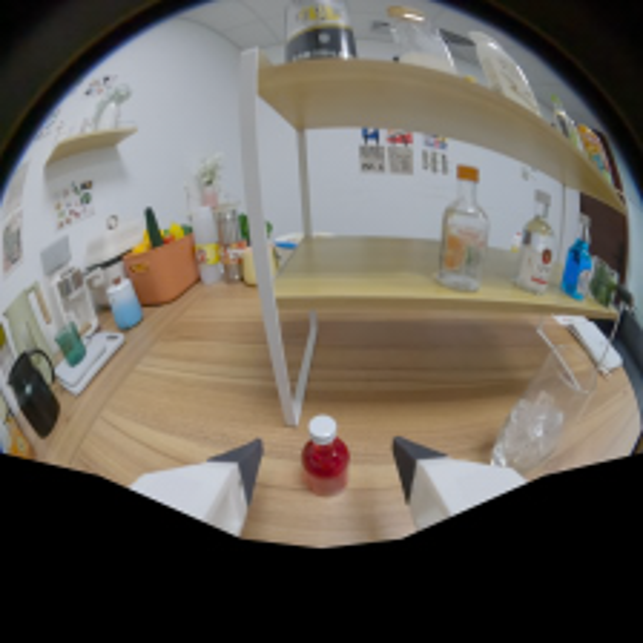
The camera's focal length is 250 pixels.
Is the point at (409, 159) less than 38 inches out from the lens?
No
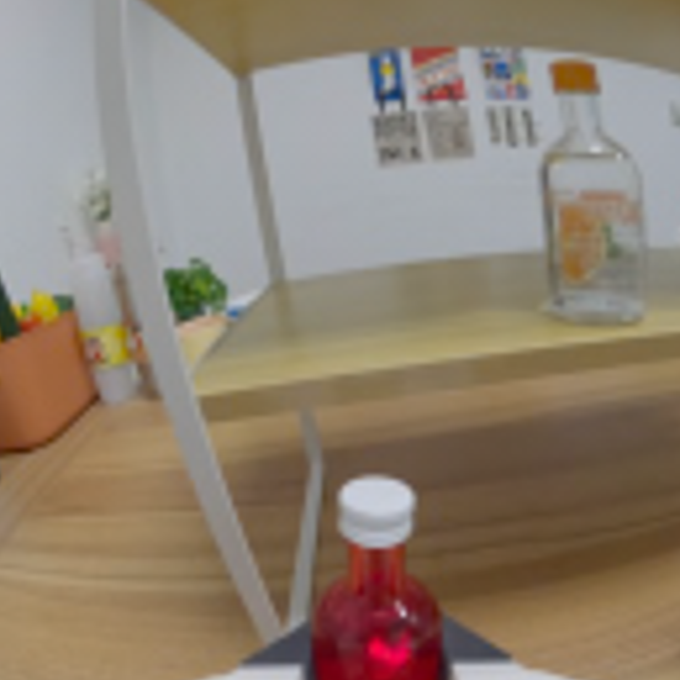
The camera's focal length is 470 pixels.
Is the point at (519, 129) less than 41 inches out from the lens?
No
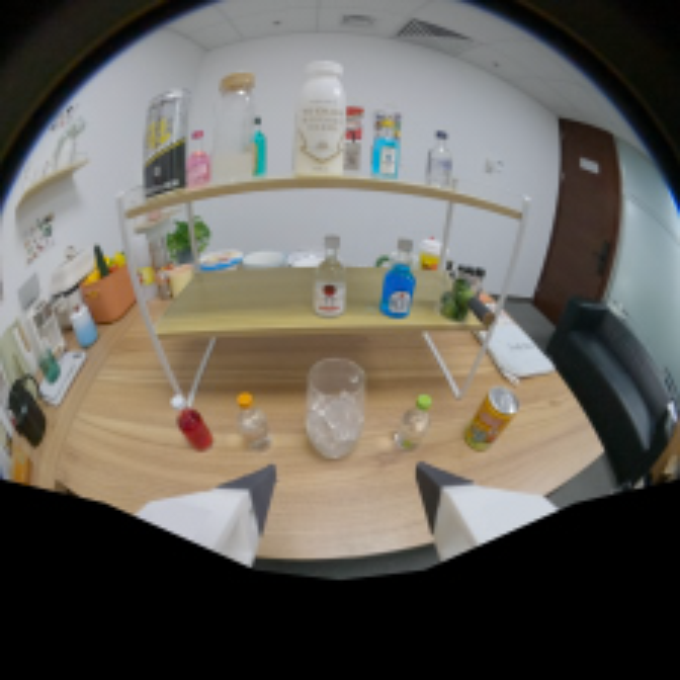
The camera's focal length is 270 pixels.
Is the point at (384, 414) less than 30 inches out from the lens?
Yes
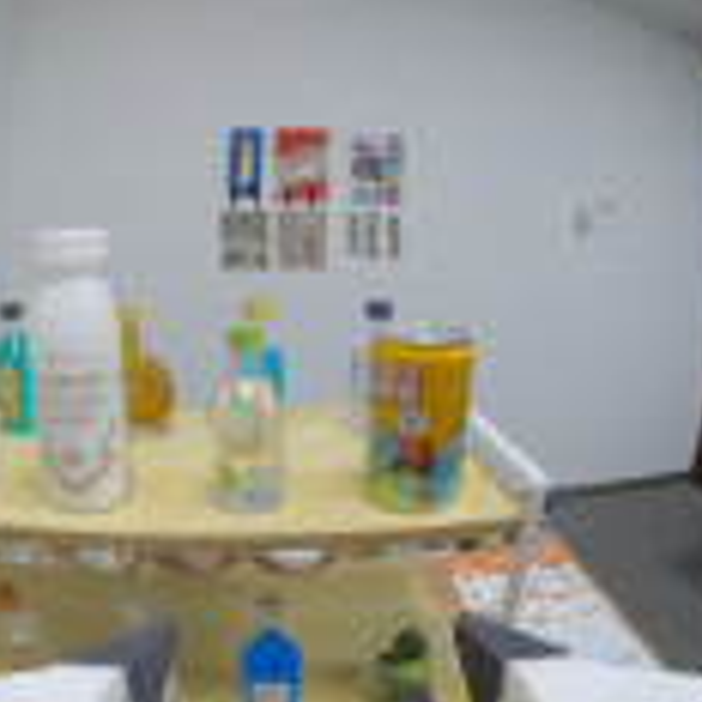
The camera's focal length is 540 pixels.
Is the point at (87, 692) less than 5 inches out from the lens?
Yes
